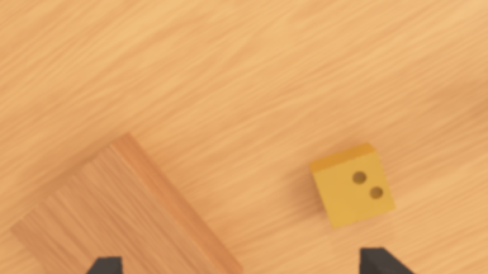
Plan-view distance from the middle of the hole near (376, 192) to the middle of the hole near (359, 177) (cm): 2.2
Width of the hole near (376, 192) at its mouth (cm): 1.3
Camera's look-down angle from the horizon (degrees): 78
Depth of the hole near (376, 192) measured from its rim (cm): 0.7
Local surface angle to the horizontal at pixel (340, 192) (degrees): 0
